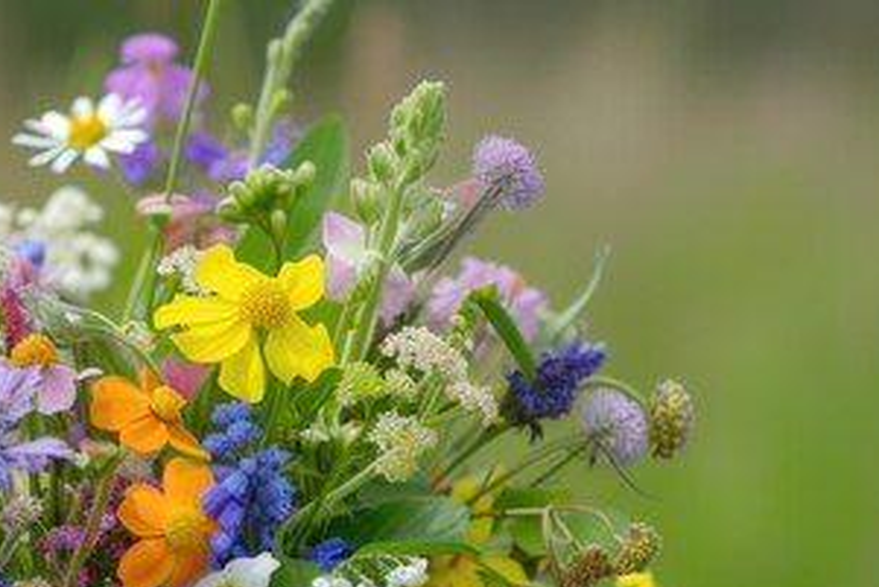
> Could you tell me how long the yellow flower at pixel <252, 319> is in the real world?
A. 4.4 centimetres
B. 2.9 centimetres
C. 1.9 centimetres
A. 4.4 centimetres
> Give the depth of the yellow flower at pixel <252, 319> relative to the camera.
A. 86.8 centimetres
B. 126.3 centimetres
A. 86.8 centimetres
